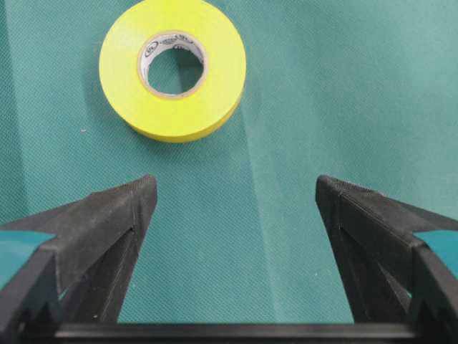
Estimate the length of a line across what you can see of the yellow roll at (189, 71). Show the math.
Physical span ≈ 7.4 cm
Edges: (99, 71), (245, 71)
Span in the image = 245 − 99 = 146 px
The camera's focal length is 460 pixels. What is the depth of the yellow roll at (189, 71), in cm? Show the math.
Distance from the camera = focal length × physical span / span in the image = 460 × 7.4 / 146 = 23.3 cm
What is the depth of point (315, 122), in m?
0.246
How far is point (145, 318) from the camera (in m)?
0.231
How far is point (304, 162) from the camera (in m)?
0.243
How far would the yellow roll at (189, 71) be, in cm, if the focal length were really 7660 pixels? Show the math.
Distance from the camera = focal length × physical span / span in the image = 7660 × 7.4 / 146 = 388.2 cm
